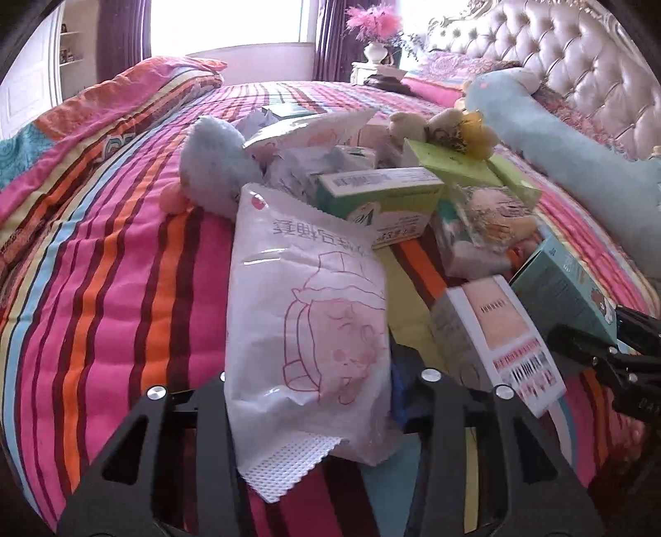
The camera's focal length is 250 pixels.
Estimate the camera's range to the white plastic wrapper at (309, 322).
0.080 m.
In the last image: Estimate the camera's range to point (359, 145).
0.272 m.
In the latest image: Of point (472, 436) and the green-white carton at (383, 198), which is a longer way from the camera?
The green-white carton at (383, 198).
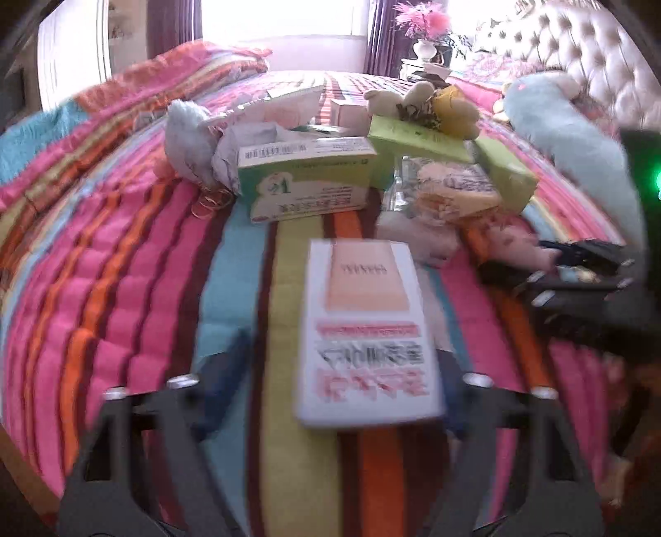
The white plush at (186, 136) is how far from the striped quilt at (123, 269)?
0.109 m.
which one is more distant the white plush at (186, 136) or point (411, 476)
The white plush at (186, 136).
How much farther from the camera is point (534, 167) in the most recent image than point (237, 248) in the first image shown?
0.244 m.
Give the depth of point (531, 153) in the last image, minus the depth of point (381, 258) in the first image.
0.233 m.
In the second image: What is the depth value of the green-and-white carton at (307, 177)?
0.151 m.
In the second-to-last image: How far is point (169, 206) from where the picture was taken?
0.182 m.
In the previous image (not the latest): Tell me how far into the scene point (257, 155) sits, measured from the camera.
0.143 m.
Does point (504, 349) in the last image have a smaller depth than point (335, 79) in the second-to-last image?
Yep.
